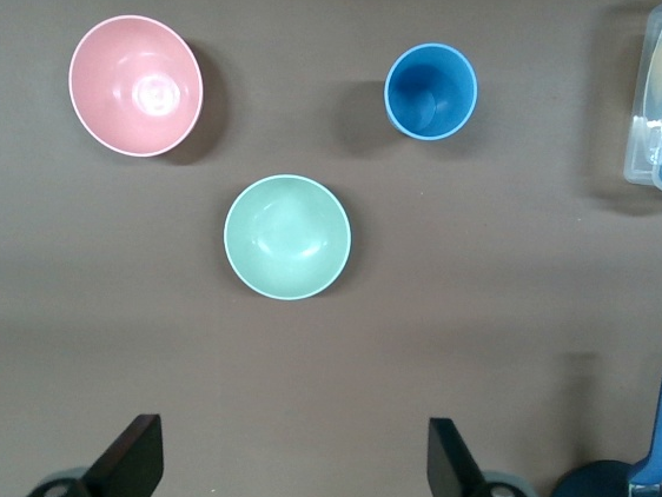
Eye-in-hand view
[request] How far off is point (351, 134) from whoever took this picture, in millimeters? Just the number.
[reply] 521
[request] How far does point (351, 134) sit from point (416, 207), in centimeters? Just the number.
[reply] 11.2
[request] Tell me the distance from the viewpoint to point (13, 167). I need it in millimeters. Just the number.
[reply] 528
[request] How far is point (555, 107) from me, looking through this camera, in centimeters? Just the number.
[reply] 51.3
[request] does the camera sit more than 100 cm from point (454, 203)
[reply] No
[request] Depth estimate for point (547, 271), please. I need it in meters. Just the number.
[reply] 0.544
